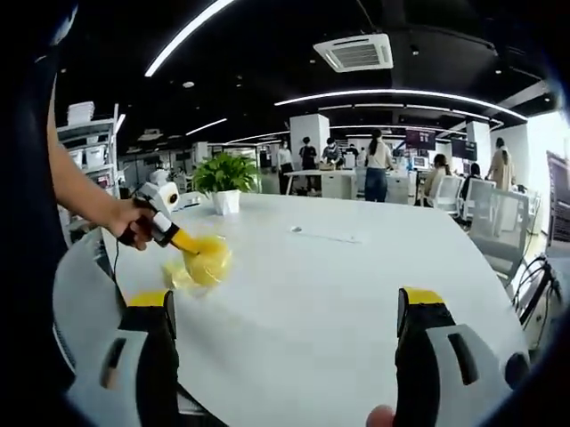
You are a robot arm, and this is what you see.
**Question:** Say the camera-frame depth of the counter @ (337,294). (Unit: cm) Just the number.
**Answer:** 34.2

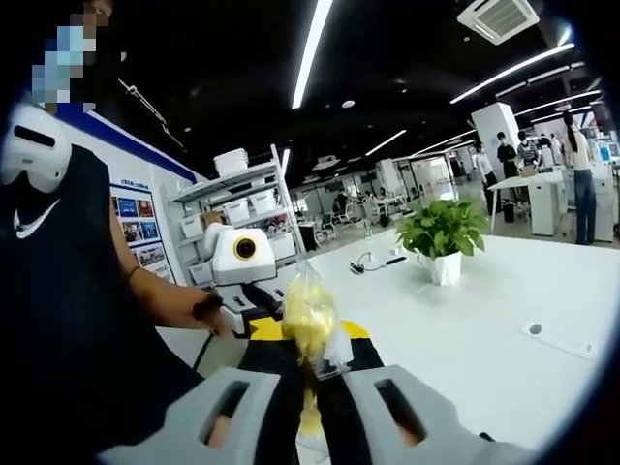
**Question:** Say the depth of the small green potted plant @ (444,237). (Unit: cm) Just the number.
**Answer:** 54.5

